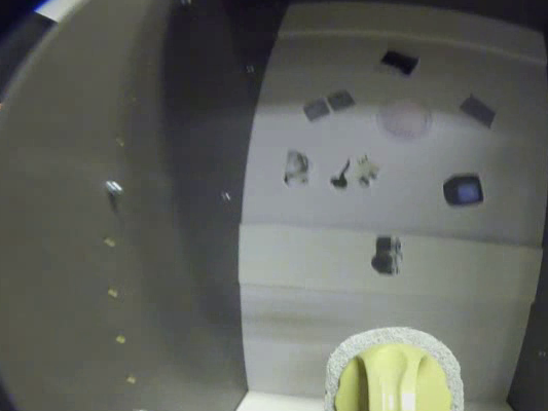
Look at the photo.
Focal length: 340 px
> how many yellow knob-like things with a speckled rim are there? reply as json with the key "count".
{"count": 1}
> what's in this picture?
a wide-angle close-up of a pale, grey-white surface with small dark items and a faint pinkish oval on it, next to a grey panel with a row of small yellowish marks, and a yellow knob-like thing with a speckled grey rim at the bottom.
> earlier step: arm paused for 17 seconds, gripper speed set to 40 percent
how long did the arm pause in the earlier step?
17 seconds
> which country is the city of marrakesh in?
morocco
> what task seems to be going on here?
it's hard to say for sure, but the yellow knob-like thing seems to be held or moved near a pale panel.
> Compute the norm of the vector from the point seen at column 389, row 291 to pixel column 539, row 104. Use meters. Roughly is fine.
0.33 m
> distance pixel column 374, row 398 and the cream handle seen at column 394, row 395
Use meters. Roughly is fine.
0.01 m
